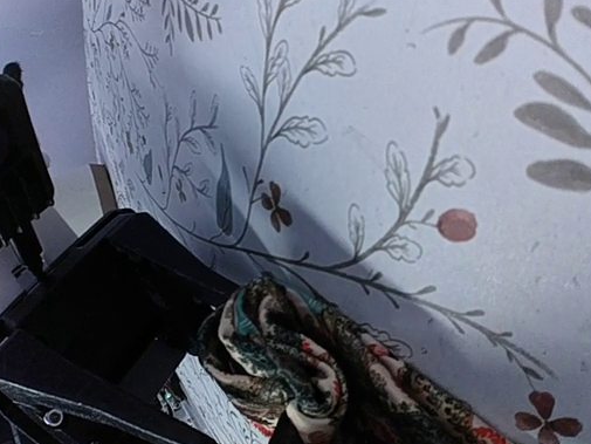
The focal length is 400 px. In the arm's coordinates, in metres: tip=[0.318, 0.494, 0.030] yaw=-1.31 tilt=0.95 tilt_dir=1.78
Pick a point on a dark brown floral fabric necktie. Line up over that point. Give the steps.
Dark brown floral fabric necktie: at (281, 349)
Spot straight below the gripper: (316, 419)
Error right in the image ≈ -0.004 m
Error up in the image ≈ 0.025 m
Image right, in the arm's axes = (cos(yaw), sin(yaw)) = (cos(-1.31), sin(-1.31)) = (0.258, -0.966)
Image up, in the arm's axes = (-sin(yaw), cos(yaw)) = (0.966, 0.258)
Move = error right × image right + error up × image up = -0.004 × (0.258, -0.966) + 0.025 × (0.966, 0.258) = (0.023, 0.010) m
Goal = tip + move = (0.318, 0.494) + (0.023, 0.010) = (0.341, 0.504) m
Length of the move = √(0.023² + 0.010²) = 0.025 m
Lined up before the move (within 0.02 m)? 0.025 ≥ 0.02, so no
